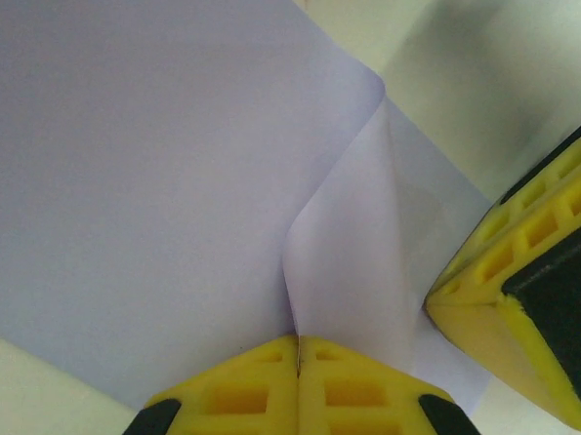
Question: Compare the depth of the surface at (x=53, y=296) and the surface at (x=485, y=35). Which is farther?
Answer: The surface at (x=485, y=35).

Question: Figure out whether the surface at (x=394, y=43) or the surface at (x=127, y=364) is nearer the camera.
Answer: The surface at (x=127, y=364).

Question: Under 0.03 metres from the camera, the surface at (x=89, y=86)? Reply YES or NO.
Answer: NO.

